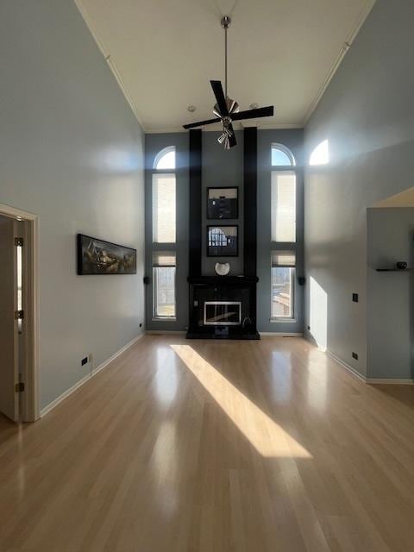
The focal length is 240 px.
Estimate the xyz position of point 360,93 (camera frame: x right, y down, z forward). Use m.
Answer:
(2.22, -2.64, 3.51)

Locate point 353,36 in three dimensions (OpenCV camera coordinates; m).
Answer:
(2.19, -3.59, 3.65)

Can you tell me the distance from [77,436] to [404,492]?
260cm

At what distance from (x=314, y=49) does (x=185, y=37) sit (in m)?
2.08

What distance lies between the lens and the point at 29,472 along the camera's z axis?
183 cm

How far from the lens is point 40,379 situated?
2535 millimetres

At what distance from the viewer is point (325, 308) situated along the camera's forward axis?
15.2 feet

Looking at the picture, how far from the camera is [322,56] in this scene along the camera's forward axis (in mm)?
4070

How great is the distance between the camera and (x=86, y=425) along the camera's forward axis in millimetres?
2387

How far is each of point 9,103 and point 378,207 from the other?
14.0ft

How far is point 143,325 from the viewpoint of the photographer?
5938 mm

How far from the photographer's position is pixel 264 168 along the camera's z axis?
598 cm

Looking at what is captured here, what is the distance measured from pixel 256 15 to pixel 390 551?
5.58 metres

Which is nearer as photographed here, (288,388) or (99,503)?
(99,503)

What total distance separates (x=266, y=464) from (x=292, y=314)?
4.44 metres

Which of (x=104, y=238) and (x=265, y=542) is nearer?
(x=265, y=542)

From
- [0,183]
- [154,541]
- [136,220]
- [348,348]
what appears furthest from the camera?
[136,220]

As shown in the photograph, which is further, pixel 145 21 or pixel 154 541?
pixel 145 21

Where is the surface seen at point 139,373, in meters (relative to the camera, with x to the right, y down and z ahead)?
(-1.00, 1.45, 3.60)

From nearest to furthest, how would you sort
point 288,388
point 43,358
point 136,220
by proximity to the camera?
1. point 43,358
2. point 288,388
3. point 136,220

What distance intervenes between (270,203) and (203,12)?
359cm

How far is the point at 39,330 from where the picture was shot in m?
2.53

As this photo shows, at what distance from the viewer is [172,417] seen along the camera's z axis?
2.50m
